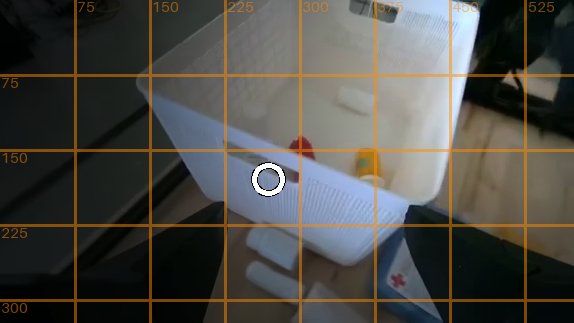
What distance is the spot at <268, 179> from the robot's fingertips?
Right now, the spot at <268, 179> is 18.1cm from the gripper tips.
